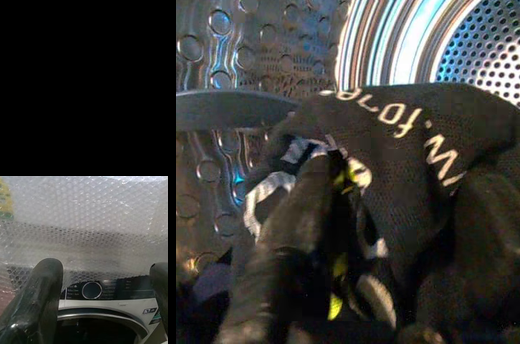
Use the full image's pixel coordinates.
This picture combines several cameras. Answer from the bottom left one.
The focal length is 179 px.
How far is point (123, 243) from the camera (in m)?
0.340
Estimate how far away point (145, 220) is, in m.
0.308
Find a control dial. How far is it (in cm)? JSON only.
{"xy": [91, 290], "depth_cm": 45.1}
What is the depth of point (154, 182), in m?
0.272
